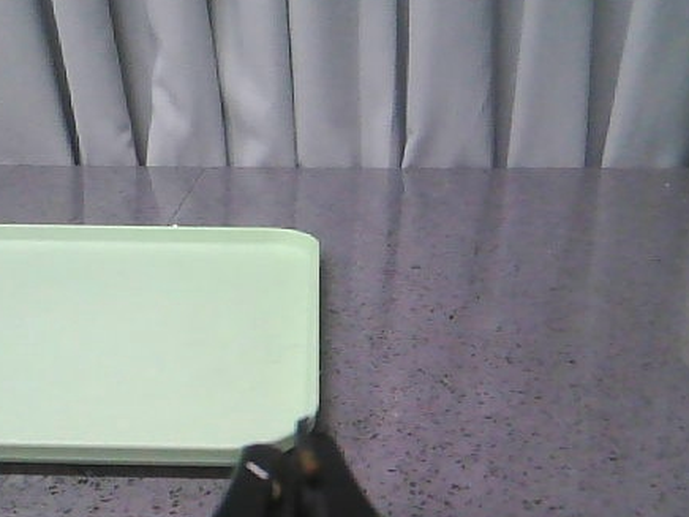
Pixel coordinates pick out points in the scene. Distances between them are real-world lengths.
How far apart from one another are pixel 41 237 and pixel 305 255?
18.2 cm

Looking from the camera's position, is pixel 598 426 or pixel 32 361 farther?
pixel 32 361

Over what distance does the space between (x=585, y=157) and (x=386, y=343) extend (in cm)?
44.9

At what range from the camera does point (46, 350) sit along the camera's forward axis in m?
0.366

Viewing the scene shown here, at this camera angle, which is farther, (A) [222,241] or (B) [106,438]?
(A) [222,241]

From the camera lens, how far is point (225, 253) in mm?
507

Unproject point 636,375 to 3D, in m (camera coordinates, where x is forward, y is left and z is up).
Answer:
(0.367, -0.132, -0.053)

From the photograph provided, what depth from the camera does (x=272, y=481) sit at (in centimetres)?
9.7

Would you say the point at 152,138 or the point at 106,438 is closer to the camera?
the point at 106,438

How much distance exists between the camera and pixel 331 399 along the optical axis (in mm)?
337

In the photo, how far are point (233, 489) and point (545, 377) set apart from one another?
28.9cm

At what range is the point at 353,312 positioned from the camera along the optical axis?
42.7 centimetres

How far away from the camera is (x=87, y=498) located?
268 mm

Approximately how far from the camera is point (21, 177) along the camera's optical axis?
0.707 metres

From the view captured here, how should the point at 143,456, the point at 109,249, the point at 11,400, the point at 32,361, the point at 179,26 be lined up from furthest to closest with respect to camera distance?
the point at 179,26
the point at 109,249
the point at 32,361
the point at 11,400
the point at 143,456

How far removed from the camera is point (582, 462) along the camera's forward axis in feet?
0.985

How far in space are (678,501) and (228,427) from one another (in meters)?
0.165

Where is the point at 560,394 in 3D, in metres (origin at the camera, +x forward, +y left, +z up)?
(0.348, -0.093, -0.059)

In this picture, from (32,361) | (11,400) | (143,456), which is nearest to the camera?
(143,456)

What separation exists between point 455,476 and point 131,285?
239 millimetres

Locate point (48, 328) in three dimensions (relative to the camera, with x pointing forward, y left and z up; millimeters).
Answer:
(390, 153, -36)

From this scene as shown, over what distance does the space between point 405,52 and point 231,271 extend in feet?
1.113

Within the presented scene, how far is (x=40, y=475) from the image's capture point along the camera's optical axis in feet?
0.915
